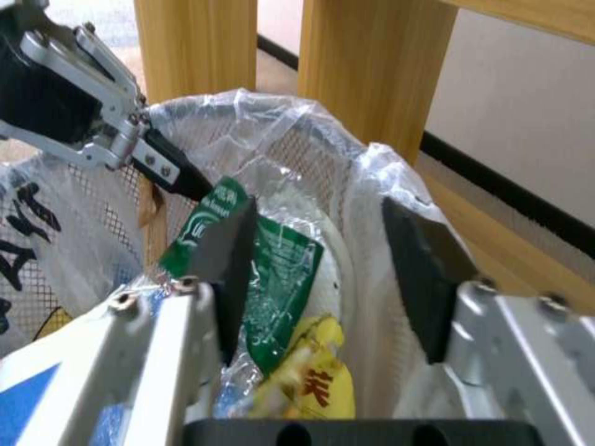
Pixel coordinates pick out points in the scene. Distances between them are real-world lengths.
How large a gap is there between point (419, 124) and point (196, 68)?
2.295 ft

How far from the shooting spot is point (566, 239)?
0.732m

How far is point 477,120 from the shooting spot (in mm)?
822

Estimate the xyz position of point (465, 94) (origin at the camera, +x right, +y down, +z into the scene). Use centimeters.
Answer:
(46.8, -26.8, 82.9)

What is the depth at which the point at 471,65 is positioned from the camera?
2.617 feet

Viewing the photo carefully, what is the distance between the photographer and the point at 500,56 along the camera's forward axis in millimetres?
743

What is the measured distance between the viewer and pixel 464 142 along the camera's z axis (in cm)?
86.5

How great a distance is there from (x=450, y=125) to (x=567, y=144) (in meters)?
0.271

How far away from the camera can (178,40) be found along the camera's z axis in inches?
34.98

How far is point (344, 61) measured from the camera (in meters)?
0.391

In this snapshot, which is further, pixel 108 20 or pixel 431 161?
pixel 108 20

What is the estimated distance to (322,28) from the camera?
341 millimetres

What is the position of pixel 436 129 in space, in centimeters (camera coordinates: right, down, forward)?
(42.3, -21.1, 90.4)

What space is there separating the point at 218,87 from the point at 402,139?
2.241 feet

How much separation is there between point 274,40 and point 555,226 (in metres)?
1.174

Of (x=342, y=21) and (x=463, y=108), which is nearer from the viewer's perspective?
(x=342, y=21)

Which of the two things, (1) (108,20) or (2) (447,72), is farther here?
(1) (108,20)

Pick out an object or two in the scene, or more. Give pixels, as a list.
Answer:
- yellow wrapper [317, 377]
- green bottle label [273, 272]
